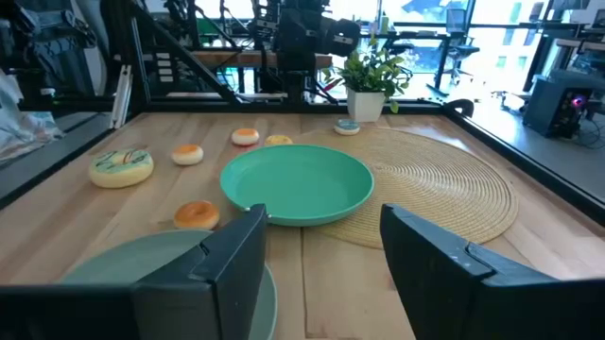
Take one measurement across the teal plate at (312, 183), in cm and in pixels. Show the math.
Actual size ≈ 18.8 cm
Edges: (221, 185), (372, 185)
Size in the image = 372 - 221 = 151 px
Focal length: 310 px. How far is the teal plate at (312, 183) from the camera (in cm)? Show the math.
Depth = focal length × actual size / size in the image = 310 × 18.8 / 151 = 38.6 cm
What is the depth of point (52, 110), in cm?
72.3
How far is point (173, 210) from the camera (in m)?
0.380
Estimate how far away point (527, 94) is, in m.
3.774
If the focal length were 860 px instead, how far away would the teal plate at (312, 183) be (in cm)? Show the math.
Depth = focal length × actual size / size in the image = 860 × 18.8 / 151 = 107.1 cm
